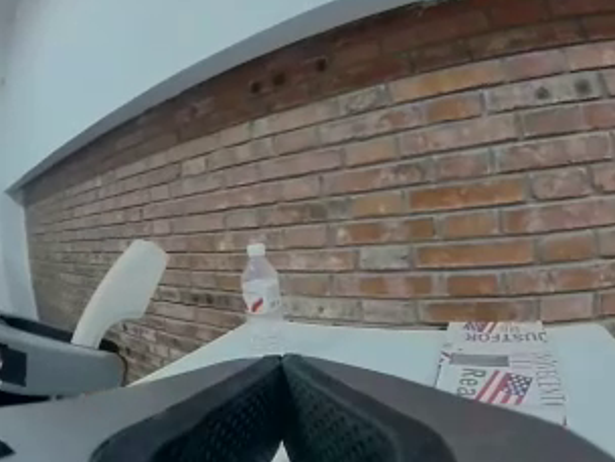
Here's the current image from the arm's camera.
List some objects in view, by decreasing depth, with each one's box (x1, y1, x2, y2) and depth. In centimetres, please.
1. clear plastic bottle: [241, 243, 283, 355]; 54.3 cm
2. folded newspaper: [435, 322, 566, 426]; 33.8 cm
3. white chair: [71, 239, 168, 349]; 19.2 cm

